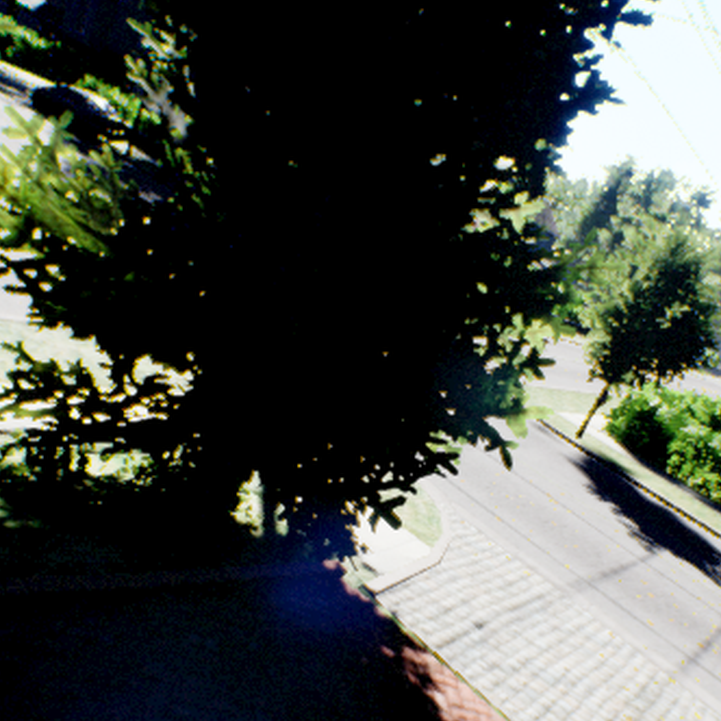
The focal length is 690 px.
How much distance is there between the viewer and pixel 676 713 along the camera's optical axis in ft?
24.7

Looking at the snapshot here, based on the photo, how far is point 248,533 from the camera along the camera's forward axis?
24.4ft

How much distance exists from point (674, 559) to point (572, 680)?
701cm

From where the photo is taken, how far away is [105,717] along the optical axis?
399 cm

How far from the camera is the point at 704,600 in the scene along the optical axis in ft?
38.1

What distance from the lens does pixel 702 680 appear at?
8637 millimetres

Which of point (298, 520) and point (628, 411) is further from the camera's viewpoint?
point (628, 411)

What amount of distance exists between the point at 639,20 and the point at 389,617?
18.8ft

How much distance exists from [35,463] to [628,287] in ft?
51.4

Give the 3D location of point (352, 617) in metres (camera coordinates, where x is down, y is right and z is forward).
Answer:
(2.64, -0.07, 6.79)

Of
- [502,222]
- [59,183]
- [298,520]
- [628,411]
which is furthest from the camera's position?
[502,222]

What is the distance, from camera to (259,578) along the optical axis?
6.45 metres

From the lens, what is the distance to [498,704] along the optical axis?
6463 mm

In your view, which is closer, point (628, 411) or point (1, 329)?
point (1, 329)

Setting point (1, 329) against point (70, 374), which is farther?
point (1, 329)

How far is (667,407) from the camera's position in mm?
22616

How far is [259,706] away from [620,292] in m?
16.7

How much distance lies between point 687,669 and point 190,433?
7391 mm

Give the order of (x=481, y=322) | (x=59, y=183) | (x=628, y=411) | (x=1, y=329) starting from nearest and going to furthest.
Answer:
1. (x=481, y=322)
2. (x=59, y=183)
3. (x=1, y=329)
4. (x=628, y=411)

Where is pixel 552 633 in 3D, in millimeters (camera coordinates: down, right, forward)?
(3456, 2438, 8196)

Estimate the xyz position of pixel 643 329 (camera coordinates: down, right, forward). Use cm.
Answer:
(-74, 735, 1777)

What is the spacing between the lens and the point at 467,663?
6.95 metres

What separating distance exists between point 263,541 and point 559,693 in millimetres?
3655
